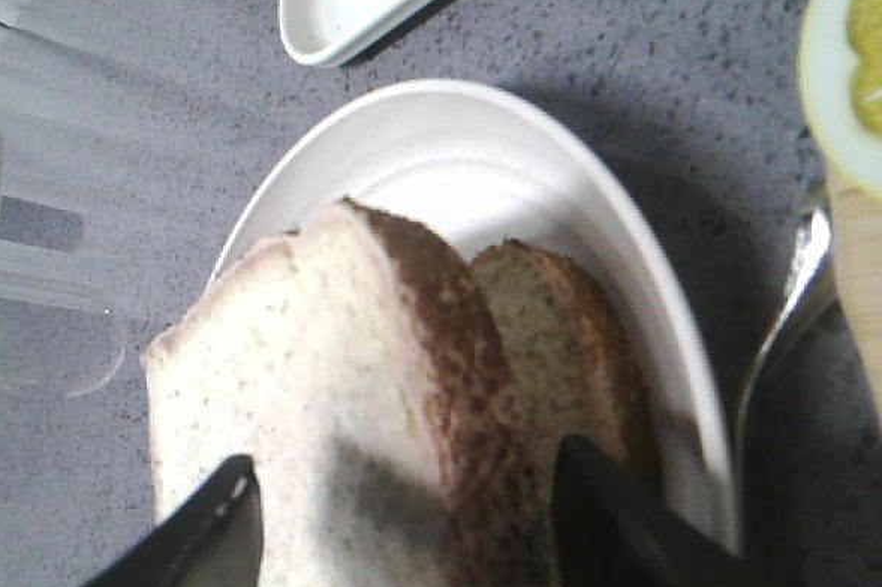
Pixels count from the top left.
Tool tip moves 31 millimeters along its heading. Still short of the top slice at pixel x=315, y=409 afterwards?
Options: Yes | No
No
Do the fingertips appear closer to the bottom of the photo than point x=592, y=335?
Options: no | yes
yes
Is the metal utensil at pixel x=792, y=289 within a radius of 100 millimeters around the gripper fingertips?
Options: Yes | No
Yes
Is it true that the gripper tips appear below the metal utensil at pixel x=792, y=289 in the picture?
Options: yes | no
yes
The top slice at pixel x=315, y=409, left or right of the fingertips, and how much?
Left by 18 millimeters
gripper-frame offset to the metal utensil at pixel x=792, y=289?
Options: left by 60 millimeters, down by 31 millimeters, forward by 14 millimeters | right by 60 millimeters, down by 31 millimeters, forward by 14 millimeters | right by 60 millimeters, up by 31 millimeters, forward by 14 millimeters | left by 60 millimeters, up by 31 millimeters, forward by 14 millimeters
right by 60 millimeters, up by 31 millimeters, forward by 14 millimeters
